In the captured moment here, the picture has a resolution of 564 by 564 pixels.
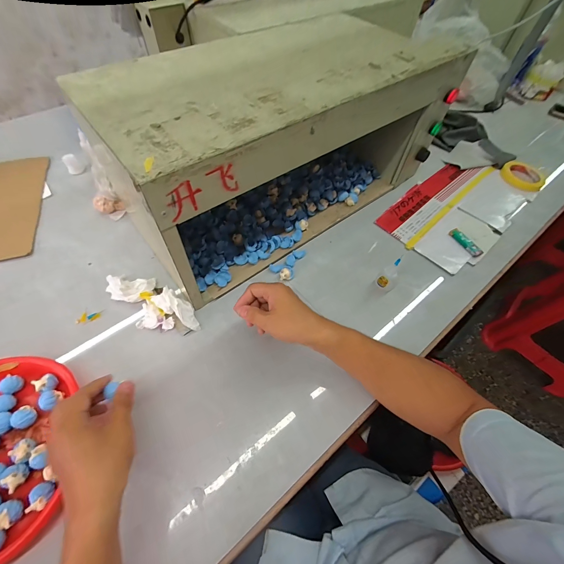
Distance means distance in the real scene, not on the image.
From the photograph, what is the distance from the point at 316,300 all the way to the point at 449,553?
1.203ft

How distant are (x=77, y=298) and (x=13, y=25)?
1725mm

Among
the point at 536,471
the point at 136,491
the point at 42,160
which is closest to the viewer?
the point at 536,471

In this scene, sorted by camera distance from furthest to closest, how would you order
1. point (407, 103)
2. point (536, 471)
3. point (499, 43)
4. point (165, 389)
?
point (499, 43) > point (407, 103) > point (165, 389) > point (536, 471)

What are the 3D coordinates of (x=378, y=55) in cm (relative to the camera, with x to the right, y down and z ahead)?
(16.6, -38.9, 48.8)

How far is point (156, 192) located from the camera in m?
0.31

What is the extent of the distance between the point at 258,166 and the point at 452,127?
2.371 ft

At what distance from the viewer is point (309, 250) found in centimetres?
60.6

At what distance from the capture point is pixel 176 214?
348mm

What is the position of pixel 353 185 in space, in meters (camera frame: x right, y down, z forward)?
(0.171, -0.231, 0.677)

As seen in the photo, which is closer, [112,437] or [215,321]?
[112,437]

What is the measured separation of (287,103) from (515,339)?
1.25m

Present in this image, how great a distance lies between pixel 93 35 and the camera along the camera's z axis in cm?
154.7

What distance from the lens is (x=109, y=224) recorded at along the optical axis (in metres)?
0.63

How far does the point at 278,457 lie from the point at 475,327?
1263mm

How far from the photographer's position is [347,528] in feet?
1.45

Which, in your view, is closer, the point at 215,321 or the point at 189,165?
the point at 189,165

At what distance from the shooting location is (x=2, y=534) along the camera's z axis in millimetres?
335

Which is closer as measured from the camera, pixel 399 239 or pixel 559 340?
pixel 399 239

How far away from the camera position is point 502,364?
121.1cm

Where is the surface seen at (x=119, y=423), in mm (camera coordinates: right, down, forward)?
(-190, 165, 331)

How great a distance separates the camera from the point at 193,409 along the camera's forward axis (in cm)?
42.5

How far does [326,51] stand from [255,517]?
28.70 inches
